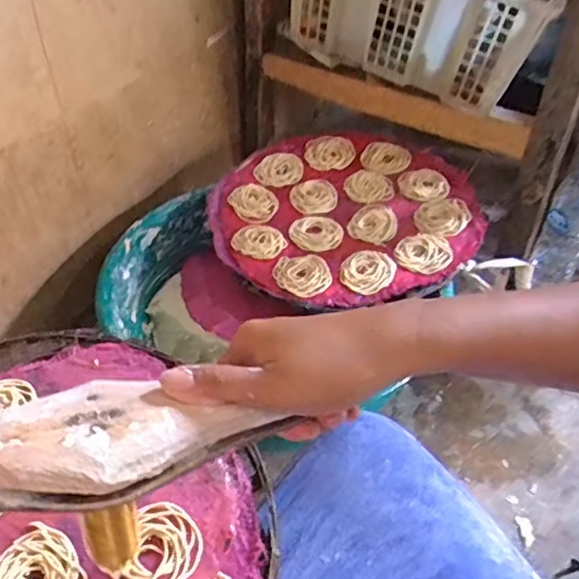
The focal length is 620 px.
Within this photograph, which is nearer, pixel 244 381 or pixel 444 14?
pixel 244 381

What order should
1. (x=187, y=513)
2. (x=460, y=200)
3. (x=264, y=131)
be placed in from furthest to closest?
(x=264, y=131) > (x=460, y=200) > (x=187, y=513)

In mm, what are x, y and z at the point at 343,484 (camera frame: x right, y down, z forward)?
(46, 168, 525)

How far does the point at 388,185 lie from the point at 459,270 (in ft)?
0.633

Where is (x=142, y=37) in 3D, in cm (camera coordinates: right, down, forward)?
(-19.6, -33.3, 84.3)

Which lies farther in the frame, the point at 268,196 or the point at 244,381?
the point at 268,196

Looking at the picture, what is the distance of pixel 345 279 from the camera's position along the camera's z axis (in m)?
0.764

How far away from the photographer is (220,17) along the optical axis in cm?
95.6

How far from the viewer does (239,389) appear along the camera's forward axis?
12.38 inches

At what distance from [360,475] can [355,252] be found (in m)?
0.337

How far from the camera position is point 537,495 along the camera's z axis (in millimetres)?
744

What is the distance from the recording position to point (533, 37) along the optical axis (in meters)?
0.749

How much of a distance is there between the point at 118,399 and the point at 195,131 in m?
0.757

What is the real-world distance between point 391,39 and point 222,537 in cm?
67.2

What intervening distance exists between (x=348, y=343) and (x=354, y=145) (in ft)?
2.199

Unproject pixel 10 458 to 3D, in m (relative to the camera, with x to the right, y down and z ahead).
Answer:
(-0.133, 0.081, 0.284)

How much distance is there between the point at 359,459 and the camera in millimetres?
541

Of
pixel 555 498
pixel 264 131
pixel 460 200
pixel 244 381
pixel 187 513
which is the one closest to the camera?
pixel 244 381

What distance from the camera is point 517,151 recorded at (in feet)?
2.872

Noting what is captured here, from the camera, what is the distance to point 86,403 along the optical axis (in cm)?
31.4

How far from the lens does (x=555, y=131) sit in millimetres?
824

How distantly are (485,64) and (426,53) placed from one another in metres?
0.077

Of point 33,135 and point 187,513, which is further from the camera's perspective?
point 33,135
